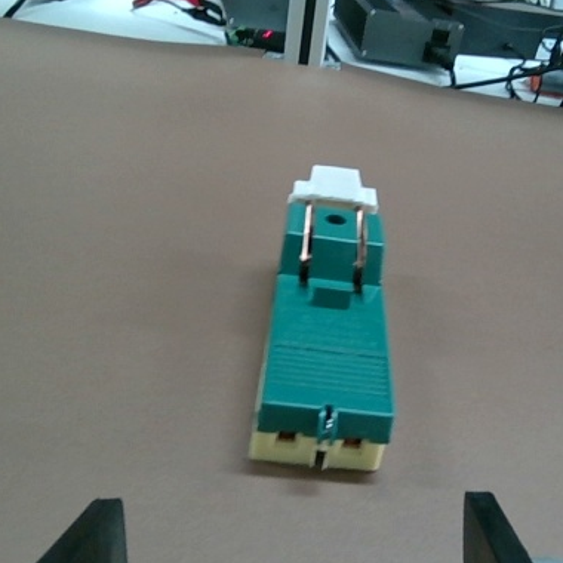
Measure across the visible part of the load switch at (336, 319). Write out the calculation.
Physical span ≈ 4.2 cm
Edges: (272, 309), (387, 327)
Span in pixels = √((387 - 272)² + (327 - 309)²) = 116 px
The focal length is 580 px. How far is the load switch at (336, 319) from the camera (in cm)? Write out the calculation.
Depth = focal length × physical span / span in pixels = 580 × 4.2 / 116 = 21.0 cm
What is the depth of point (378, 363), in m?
0.193
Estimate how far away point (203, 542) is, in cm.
16.3
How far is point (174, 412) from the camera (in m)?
0.200
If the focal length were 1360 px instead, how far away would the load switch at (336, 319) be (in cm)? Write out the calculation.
Depth = focal length × physical span / span in pixels = 1360 × 4.2 / 116 = 49.2 cm
